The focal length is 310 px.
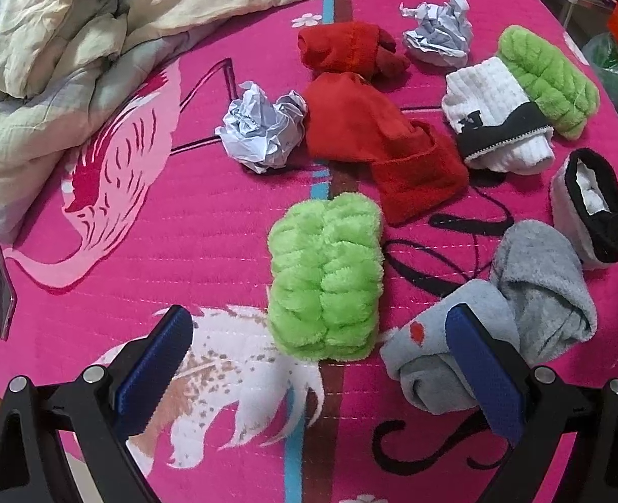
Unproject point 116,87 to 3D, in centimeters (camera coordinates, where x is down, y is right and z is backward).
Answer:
(-18.0, -22.4, -27.1)

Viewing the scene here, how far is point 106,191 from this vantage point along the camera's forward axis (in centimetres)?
25.4

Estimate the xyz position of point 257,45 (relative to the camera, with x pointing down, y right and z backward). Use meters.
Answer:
(-0.210, -0.054, -0.268)

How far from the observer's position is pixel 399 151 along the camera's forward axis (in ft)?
0.55

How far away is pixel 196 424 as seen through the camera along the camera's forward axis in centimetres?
18.2

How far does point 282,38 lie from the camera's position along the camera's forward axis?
0.26m

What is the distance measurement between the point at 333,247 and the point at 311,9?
0.29 meters

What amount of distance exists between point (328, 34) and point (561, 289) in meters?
0.22

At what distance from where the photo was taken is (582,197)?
4.93 inches

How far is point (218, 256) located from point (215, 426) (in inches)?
4.62

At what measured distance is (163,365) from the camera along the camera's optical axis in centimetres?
9.0

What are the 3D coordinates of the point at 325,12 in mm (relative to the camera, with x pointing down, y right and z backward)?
(-257, 17, -267)

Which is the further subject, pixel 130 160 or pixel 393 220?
pixel 130 160

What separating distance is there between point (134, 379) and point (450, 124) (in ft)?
0.77

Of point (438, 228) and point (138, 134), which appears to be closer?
point (438, 228)

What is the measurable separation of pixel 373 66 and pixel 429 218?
0.379 feet

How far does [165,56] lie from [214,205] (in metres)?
0.23

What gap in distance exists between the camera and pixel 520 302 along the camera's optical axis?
5.45 inches

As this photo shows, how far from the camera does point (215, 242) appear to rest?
211 millimetres

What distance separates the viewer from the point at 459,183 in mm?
169
